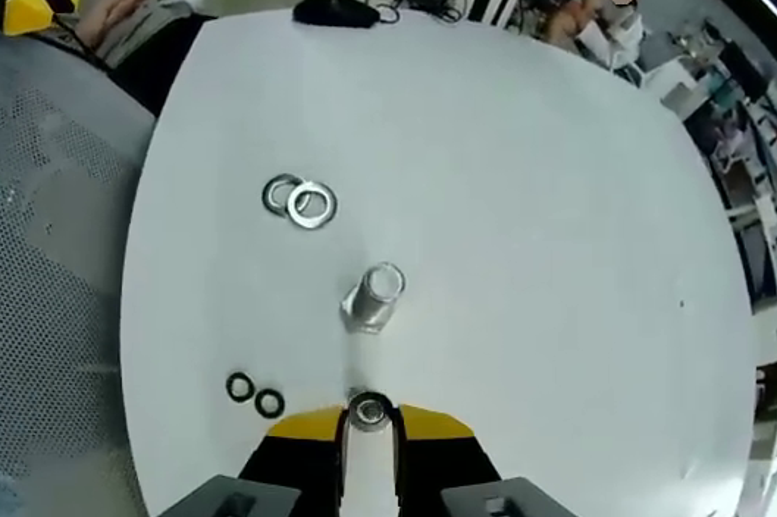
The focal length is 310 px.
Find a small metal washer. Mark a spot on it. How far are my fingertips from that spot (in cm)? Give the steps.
Where the fingertips would meet: pixel (378, 399), depth ~ 12.8 cm
Small metal washer: pixel (309, 187), depth ~ 22.6 cm
Forward = object depth - fingertip depth = 22.6 - 12.8 = 9.8 cm
Right of the fingertips ~ -4.4 cm
Down from the fingertips ~ -12.0 cm
Straight-line distance = sqrt(forward**2 + right**2 + down**2) = sqrt(9.8**2 + (-4.4)**2 + (-12.0)**2) = 16.1 cm
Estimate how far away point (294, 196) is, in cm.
22.2
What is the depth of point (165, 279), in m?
0.198
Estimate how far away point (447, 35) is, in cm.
33.0
